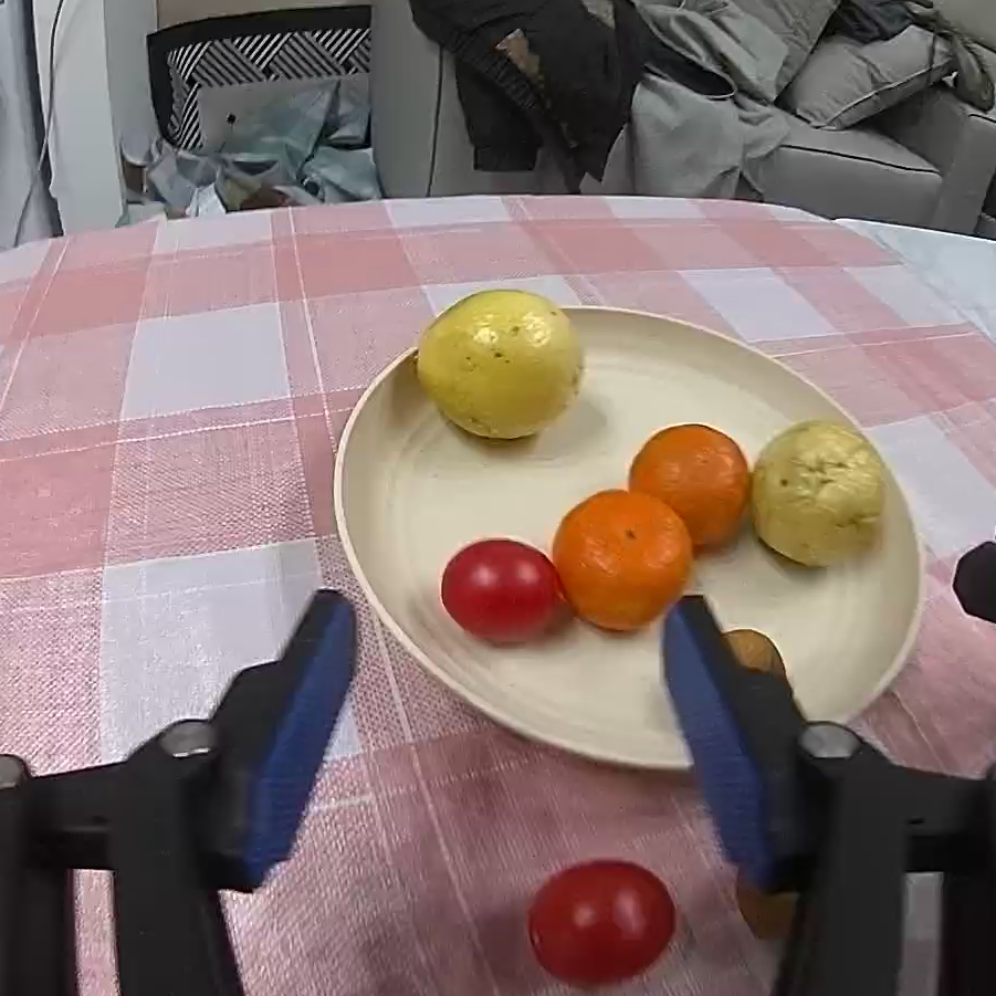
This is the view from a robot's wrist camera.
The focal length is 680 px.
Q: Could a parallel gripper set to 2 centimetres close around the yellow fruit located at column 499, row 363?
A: No
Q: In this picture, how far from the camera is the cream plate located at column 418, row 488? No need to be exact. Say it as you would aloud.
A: Twenty-two centimetres
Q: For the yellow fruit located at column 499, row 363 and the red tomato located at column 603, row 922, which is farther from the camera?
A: The yellow fruit
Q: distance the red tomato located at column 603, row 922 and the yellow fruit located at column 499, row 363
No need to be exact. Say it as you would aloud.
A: Sixteen centimetres
